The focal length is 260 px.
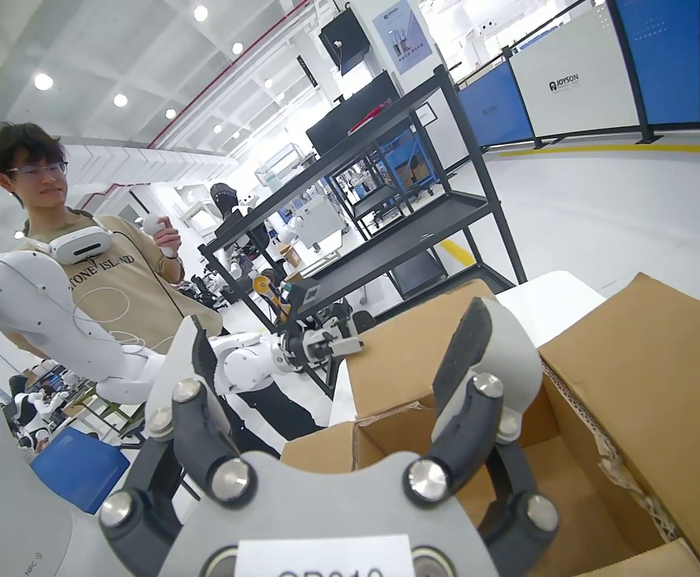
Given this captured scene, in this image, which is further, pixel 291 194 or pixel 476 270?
pixel 476 270

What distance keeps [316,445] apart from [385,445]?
9.0 cm

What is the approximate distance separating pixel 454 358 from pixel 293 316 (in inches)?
15.44

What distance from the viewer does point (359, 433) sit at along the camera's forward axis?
328 mm

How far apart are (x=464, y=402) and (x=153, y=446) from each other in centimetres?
8.7

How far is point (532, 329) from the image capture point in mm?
496

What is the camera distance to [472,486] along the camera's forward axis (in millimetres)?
343

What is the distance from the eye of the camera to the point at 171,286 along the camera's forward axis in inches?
33.08

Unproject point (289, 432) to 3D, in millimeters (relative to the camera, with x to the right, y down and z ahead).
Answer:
(-230, 602, 1060)

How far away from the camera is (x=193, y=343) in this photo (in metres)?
0.099

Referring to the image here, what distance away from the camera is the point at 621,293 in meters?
0.240

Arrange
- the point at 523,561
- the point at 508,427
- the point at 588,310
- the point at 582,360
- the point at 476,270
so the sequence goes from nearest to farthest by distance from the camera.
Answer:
the point at 523,561 < the point at 508,427 < the point at 582,360 < the point at 588,310 < the point at 476,270

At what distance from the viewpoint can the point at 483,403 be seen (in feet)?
0.225

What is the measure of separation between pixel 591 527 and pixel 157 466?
40.5 cm

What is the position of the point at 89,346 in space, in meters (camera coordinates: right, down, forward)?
(-0.444, 0.109, 0.437)

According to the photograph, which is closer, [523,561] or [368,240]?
[523,561]

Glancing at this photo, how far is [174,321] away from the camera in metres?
0.770

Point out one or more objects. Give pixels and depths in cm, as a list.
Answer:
- box (629, 355): 20.5 cm
